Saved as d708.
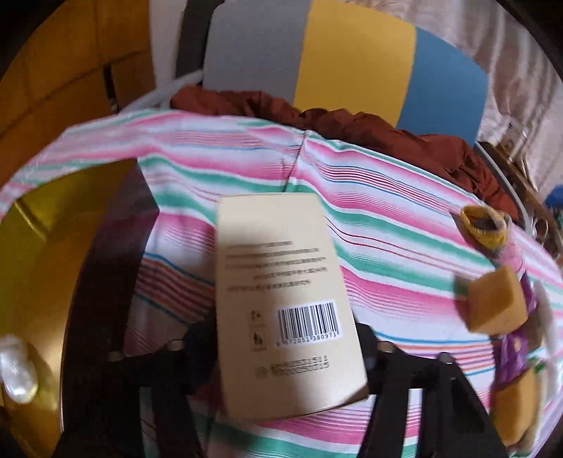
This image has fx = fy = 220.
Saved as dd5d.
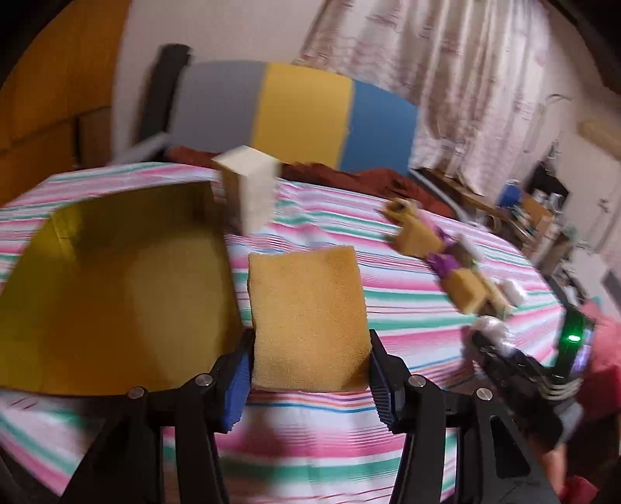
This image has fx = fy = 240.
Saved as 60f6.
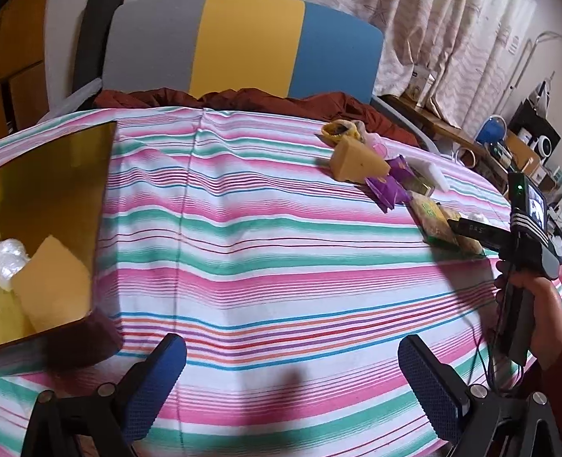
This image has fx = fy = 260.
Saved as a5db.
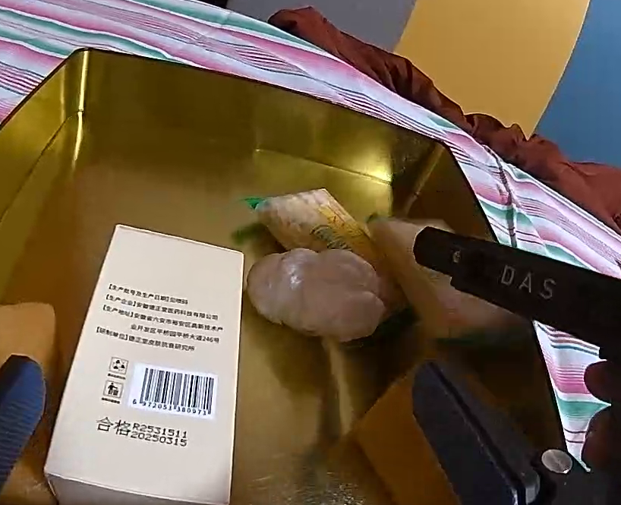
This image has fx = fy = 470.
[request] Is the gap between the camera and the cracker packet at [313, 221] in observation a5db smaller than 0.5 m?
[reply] Yes.
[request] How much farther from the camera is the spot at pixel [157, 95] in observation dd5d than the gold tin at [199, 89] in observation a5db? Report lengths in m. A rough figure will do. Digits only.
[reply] 0.39
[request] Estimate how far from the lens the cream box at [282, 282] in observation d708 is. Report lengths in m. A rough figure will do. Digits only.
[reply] 0.09
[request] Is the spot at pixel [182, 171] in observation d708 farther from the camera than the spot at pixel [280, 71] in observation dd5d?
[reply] No.
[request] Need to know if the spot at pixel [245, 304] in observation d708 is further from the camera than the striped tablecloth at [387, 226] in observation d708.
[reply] No.
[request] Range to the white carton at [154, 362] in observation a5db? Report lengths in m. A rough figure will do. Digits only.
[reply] 0.13
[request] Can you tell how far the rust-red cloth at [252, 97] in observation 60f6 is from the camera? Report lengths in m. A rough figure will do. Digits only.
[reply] 0.47
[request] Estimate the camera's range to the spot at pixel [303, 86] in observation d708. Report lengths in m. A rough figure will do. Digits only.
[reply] 0.59
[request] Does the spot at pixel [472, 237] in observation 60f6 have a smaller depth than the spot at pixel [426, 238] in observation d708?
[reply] No.
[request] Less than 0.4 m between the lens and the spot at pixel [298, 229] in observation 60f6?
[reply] Yes.
